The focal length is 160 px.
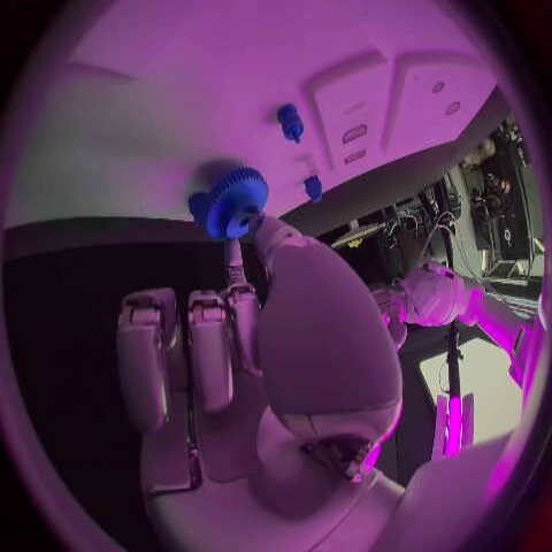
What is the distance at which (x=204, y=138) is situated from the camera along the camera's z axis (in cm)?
7.8

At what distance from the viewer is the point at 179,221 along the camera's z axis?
0.16m

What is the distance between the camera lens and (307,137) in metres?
0.11

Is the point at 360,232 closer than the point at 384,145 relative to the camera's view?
No

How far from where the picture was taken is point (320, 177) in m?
0.17

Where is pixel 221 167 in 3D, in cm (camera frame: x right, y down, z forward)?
(-4.0, -7.0, 11.0)

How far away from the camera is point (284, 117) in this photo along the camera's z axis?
7.9cm

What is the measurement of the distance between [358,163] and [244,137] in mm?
142

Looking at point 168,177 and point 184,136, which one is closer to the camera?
point 184,136

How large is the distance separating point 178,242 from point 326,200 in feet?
0.83

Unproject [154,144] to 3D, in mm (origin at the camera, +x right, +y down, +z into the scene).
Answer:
(-69, -62, 63)

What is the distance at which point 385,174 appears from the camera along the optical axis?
19.3 cm

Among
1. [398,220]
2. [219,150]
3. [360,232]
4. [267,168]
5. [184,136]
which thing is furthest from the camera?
[360,232]

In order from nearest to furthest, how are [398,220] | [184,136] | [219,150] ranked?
1. [184,136]
2. [219,150]
3. [398,220]

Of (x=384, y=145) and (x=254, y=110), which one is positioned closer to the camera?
(x=254, y=110)

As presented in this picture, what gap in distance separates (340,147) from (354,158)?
0.03 meters

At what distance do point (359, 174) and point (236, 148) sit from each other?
178mm

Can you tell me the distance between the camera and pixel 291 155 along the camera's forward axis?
124 mm

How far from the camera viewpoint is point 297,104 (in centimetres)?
7.5

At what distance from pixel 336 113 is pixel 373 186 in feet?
0.72

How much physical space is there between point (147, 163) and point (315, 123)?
0.12 m

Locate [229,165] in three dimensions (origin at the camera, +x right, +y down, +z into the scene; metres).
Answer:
(-0.034, -0.072, 0.111)

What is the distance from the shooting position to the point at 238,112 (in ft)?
0.23
